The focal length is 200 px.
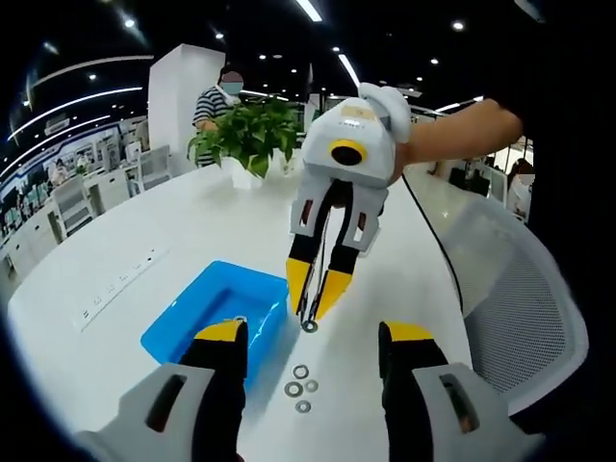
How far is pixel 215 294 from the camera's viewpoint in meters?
0.263

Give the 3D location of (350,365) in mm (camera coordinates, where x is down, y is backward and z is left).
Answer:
(153, -194, -44)

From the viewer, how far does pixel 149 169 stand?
5.720 feet

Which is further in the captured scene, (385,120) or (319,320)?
(319,320)

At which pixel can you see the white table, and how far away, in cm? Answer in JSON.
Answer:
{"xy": [193, 221], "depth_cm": 47.5}

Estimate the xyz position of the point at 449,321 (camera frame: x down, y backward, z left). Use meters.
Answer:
(0.136, -0.233, -0.206)

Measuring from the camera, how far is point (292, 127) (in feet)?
1.961

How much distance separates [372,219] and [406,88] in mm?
5708

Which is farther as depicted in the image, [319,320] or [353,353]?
[319,320]

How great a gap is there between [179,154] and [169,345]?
3.093 m

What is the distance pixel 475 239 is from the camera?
1.104ft

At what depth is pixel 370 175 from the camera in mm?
157

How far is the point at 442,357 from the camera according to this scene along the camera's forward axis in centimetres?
6.0

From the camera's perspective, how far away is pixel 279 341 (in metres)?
0.221

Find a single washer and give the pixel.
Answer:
(308, 326)

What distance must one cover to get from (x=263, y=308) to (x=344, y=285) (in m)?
0.149

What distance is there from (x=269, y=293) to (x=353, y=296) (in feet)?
0.411

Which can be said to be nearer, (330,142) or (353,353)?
(330,142)

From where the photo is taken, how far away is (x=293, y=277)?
0.549 feet
